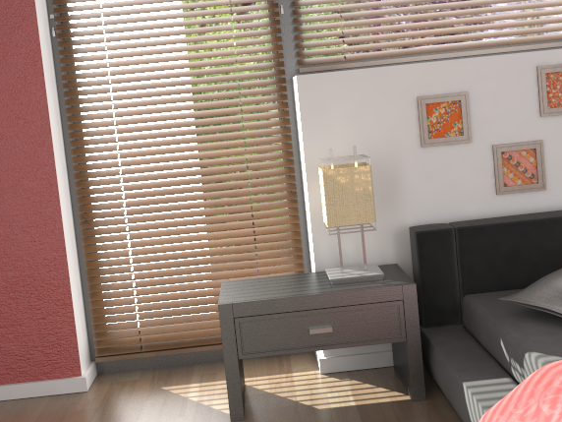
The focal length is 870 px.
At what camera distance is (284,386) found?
11.3 feet

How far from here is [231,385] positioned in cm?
309

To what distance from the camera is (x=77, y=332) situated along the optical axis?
142 inches

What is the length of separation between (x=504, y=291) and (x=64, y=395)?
1.81 m

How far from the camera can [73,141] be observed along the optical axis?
370 cm

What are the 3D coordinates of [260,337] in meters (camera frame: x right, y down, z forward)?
(-0.07, 0.45, 3.08)

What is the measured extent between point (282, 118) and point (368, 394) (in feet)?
4.04

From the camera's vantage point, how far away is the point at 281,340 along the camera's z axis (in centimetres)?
309

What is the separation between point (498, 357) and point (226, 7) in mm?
1842

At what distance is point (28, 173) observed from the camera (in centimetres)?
352

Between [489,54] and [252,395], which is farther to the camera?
[489,54]

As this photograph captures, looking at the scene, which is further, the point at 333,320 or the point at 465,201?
the point at 465,201

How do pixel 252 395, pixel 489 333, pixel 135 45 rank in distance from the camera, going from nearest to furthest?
pixel 489 333 < pixel 252 395 < pixel 135 45

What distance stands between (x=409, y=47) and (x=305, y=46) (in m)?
0.46

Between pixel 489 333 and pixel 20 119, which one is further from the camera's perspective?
pixel 20 119

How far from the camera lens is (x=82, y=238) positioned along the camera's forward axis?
376cm

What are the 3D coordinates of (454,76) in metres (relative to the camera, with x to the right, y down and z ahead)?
(0.68, -0.53, 3.43)

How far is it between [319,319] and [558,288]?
81cm

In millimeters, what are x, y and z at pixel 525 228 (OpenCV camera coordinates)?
(929, 67, 3323)

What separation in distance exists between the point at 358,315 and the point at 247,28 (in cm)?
133

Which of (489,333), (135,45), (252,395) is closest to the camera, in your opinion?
(489,333)

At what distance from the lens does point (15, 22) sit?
3.44 m

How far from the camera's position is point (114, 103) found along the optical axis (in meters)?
3.68
